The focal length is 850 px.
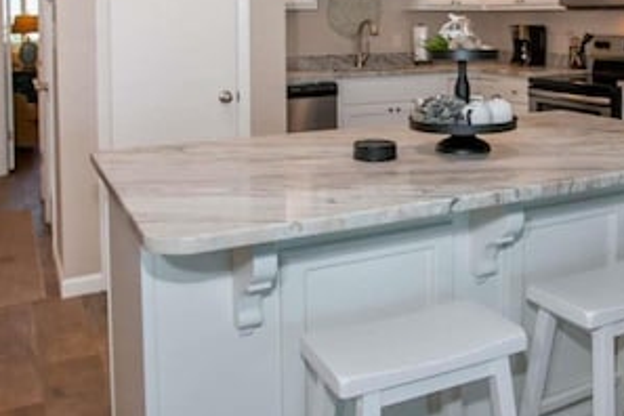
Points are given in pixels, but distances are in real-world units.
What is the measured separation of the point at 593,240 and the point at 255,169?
41.1 inches

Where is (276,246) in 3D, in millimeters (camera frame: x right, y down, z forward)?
(-74, 85, 1914)

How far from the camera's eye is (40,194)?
682 cm

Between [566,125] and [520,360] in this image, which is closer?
[520,360]

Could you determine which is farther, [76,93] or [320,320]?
[76,93]

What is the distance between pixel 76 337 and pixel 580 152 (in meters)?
2.43

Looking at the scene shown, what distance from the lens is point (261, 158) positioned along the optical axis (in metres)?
2.40

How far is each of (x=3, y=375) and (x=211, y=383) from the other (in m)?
1.75

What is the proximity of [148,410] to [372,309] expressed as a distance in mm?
579

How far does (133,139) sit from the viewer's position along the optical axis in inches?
172

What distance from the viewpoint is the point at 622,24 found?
5584 mm

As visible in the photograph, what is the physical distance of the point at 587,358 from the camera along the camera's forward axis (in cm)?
257

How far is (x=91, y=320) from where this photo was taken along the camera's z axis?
4075 millimetres

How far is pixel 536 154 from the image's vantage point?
239 centimetres

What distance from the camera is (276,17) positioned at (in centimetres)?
450

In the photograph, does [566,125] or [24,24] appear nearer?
[566,125]

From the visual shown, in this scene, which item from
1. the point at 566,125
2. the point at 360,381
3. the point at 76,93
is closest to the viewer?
the point at 360,381

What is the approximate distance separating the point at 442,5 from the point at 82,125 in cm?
325

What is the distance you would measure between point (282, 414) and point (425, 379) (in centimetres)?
47

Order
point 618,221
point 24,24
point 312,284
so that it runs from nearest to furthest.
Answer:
1. point 312,284
2. point 618,221
3. point 24,24

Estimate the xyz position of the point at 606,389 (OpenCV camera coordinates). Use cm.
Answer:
(73, 45, 203)

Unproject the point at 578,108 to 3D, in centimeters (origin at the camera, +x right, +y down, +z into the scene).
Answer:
(163, -61, 502)

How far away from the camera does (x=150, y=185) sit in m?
2.05
